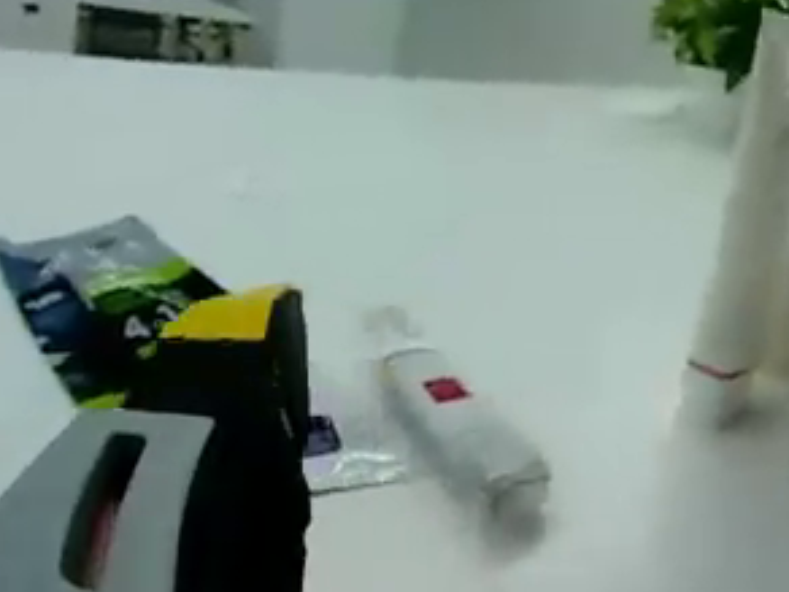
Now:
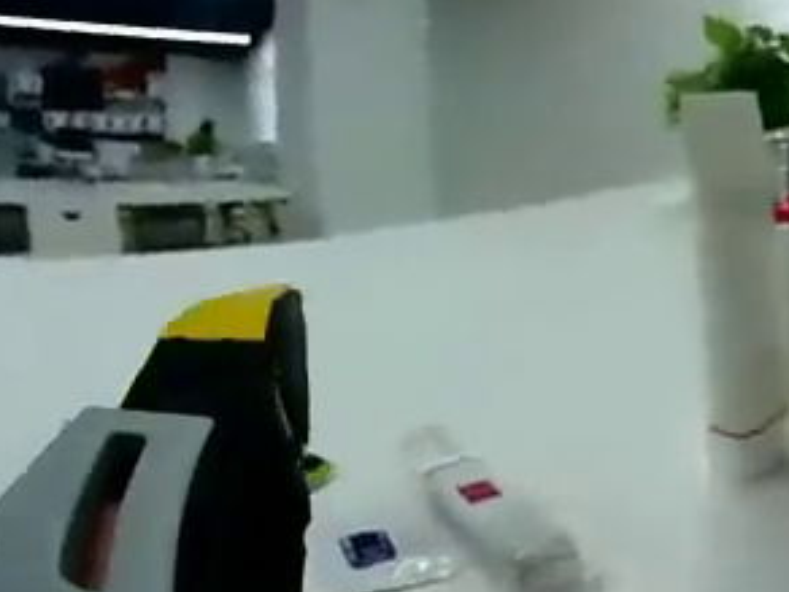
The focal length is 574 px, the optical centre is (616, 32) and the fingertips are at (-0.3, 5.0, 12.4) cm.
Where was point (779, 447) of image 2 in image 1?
[746, 395]
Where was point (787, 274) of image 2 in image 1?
out of view
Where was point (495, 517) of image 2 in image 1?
[465, 424]
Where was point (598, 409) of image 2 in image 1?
[562, 314]
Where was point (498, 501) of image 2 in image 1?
[466, 404]
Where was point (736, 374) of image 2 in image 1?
[734, 313]
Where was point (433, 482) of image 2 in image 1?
[391, 369]
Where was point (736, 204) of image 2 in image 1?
[782, 139]
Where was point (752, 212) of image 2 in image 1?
out of view
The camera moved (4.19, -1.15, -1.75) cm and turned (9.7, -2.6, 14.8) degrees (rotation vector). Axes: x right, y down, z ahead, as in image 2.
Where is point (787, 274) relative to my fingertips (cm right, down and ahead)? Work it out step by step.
Match in image 1: out of view, so can't triangulate
Depth by eye ≈ 26.9 cm
Right of the camera ≈ 8.9 cm
Down from the camera ≈ 12.5 cm
Offset = (right, down, depth) - fingertips = (8.9, 12.5, 26.9) - (-0.3, 5.0, 12.4) = (9.2, 7.5, 14.5) cm
Between the fingers? no
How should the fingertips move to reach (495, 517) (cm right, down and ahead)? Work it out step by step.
Match in image 1: (465, 424)
Lens distortion: too large to triangulate
Depth by eye ≈ 15.8 cm
Right of the camera ≈ -4.6 cm
Down from the camera ≈ 18.6 cm
Offset = (right, down, depth) - fingertips = (-4.6, 18.6, 15.8) - (-0.3, 5.0, 12.4) = (-4.3, 13.6, 3.4) cm
Between the fingers? no
